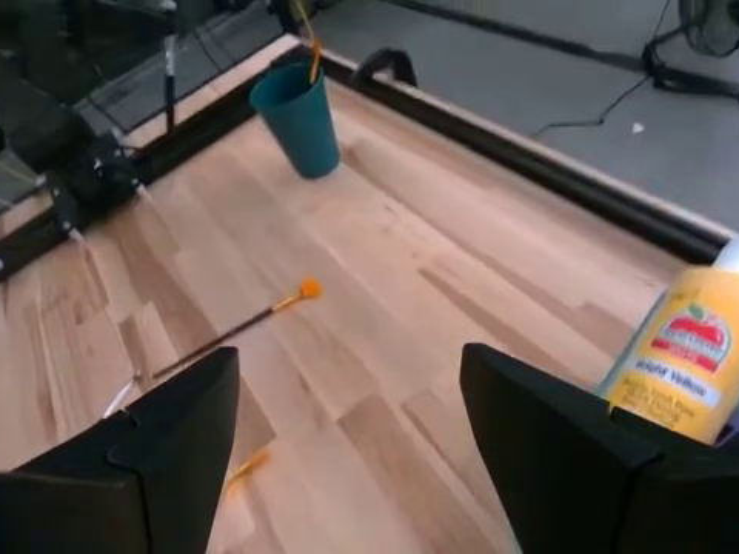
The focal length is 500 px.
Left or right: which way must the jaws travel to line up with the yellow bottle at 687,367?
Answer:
right
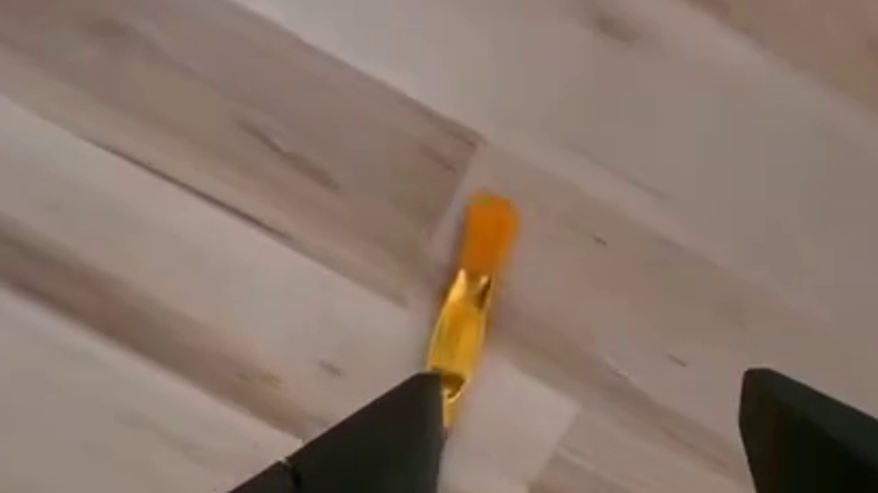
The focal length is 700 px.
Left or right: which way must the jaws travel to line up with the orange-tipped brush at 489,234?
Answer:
left
